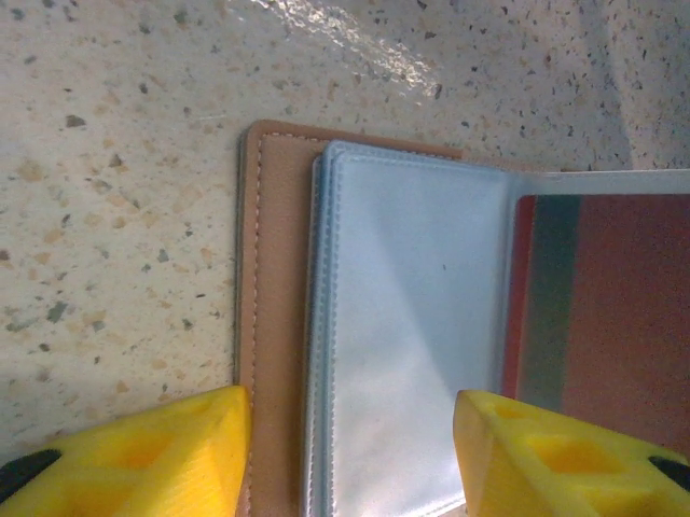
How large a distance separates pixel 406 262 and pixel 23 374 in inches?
3.18

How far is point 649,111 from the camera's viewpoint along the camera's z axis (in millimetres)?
164

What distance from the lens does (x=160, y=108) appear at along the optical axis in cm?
8.2

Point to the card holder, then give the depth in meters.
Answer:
[270,323], 0.093 meters

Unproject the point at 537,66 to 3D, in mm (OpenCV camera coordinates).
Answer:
(61, -61, 131)

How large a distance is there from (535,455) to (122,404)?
0.08 m

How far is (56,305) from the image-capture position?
7.7cm

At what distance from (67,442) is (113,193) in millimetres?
44

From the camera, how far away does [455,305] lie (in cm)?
11.2

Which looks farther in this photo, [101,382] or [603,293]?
[603,293]

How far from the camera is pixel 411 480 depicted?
111 millimetres

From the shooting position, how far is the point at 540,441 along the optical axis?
69 millimetres

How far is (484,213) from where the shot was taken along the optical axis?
114mm

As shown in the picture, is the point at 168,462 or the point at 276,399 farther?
the point at 276,399

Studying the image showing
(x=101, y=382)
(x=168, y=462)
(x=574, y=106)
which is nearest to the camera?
(x=168, y=462)

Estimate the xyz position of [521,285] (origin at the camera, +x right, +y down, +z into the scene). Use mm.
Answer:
(52, 8, 123)

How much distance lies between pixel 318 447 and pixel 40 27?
0.324 feet

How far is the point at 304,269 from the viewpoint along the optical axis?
9.6cm

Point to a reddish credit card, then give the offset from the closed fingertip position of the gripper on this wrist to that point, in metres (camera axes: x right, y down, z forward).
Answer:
(615, 312), offset (0.068, -0.020, 0.014)
